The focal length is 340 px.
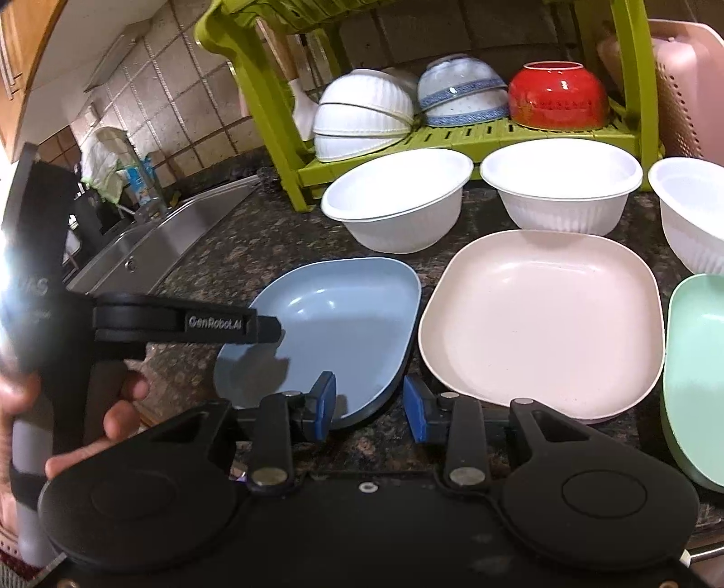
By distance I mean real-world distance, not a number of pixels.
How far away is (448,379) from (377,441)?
2.07 inches

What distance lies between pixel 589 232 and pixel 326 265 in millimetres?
202

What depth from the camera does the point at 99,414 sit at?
11.0cm

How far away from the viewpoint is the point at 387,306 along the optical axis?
0.24 m

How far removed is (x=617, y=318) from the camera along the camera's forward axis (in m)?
0.17

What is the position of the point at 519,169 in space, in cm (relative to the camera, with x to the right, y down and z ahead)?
(12.9, -11.1, 25.9)

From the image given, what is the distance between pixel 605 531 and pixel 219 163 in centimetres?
98.3

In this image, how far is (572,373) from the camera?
0.521 feet

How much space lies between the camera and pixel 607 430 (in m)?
0.13

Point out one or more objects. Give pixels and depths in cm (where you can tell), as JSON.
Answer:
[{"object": "pink plate", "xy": [543, 316], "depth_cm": 19.3}, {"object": "green rack", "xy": [475, 137], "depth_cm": 32.0}, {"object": "green plate", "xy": [697, 370]}]

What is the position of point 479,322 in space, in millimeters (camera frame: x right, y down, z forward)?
(69, 16, 207)

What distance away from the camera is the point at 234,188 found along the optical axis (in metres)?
0.75

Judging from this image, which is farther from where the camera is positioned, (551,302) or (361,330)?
(361,330)

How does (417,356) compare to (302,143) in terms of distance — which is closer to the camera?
(417,356)

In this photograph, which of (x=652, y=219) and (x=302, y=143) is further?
(x=302, y=143)

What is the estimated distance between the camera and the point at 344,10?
1.014ft

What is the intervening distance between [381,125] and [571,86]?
218mm

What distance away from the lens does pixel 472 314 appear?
21.1 cm
